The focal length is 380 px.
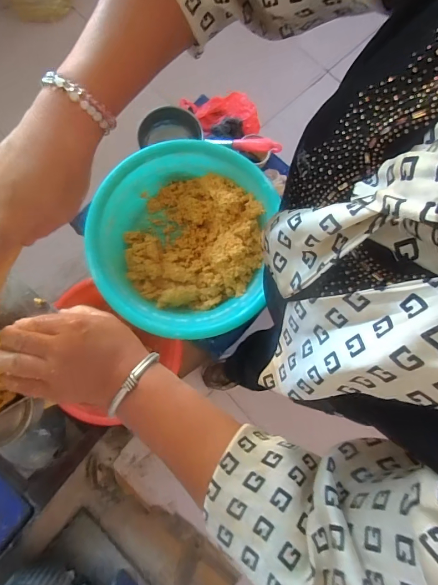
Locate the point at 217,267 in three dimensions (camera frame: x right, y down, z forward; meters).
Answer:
(-0.009, -0.069, 0.894)

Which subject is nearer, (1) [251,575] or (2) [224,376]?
(1) [251,575]

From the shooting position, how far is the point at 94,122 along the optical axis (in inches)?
9.78

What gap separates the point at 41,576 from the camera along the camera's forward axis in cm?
111.5

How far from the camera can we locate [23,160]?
24.5 cm

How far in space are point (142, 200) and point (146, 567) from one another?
4.057 feet

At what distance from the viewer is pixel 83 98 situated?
236mm

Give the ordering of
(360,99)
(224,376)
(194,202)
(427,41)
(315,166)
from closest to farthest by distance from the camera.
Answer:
(427,41)
(360,99)
(315,166)
(194,202)
(224,376)

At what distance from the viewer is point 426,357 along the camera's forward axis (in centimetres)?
19.6

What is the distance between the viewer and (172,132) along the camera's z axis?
3.255 feet

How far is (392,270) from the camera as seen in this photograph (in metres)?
0.222

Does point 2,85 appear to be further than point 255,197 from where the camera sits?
Yes

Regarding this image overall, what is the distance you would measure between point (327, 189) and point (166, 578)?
1538mm

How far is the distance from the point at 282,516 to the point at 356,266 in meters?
0.193

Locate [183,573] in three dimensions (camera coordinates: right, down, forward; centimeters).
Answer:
(-13.3, 91.4, 141.1)

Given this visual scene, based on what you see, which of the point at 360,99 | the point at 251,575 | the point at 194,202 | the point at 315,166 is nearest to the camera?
the point at 360,99

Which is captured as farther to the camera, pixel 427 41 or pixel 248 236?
pixel 248 236

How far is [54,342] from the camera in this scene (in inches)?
13.41

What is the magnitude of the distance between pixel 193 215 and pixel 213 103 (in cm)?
34.0

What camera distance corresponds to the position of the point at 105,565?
135.8 cm

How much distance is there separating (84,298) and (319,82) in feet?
4.087

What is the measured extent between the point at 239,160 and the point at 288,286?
2.076 feet

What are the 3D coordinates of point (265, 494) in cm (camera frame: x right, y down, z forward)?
(3.3, 14.7, 31.6)
